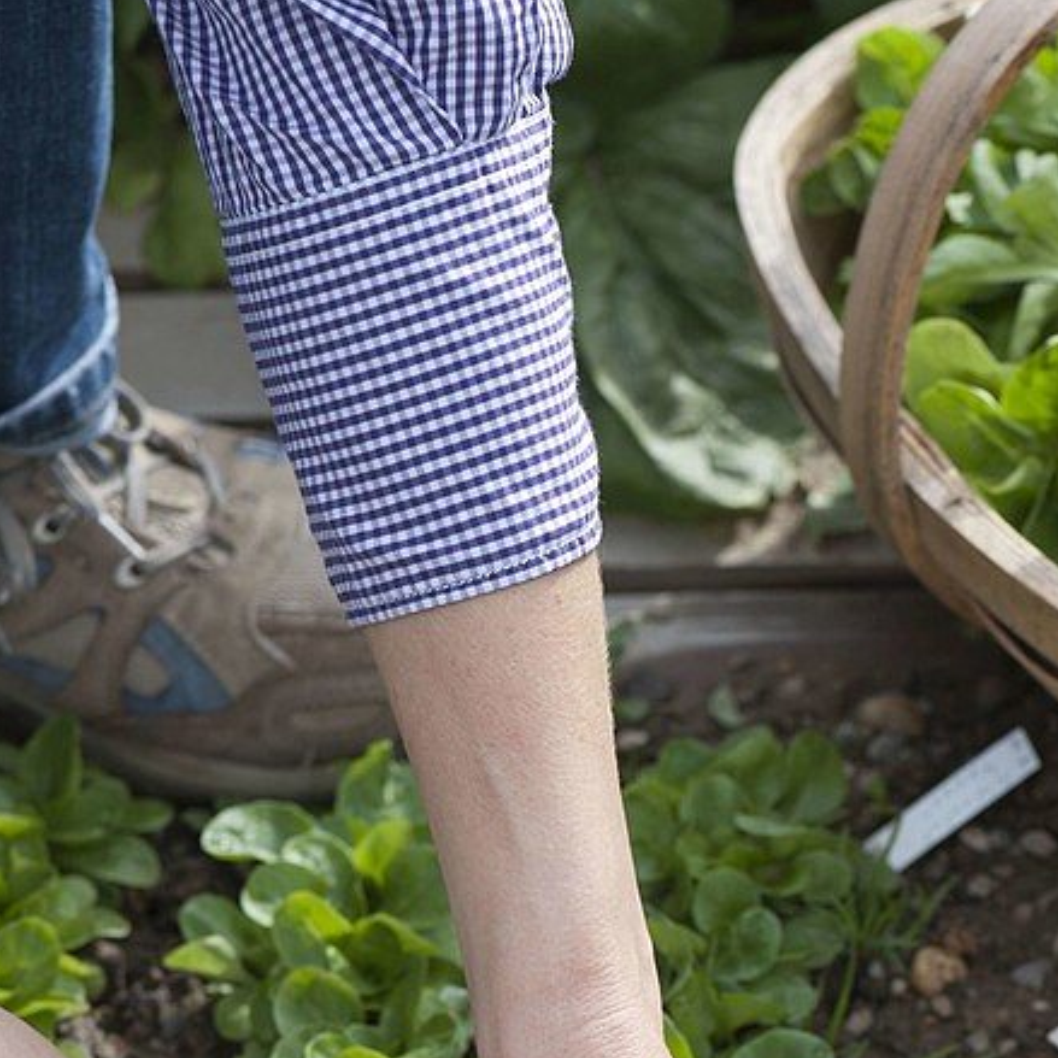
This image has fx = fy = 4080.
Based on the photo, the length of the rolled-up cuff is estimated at 11 cm.
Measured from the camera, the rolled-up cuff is 106 cm away.
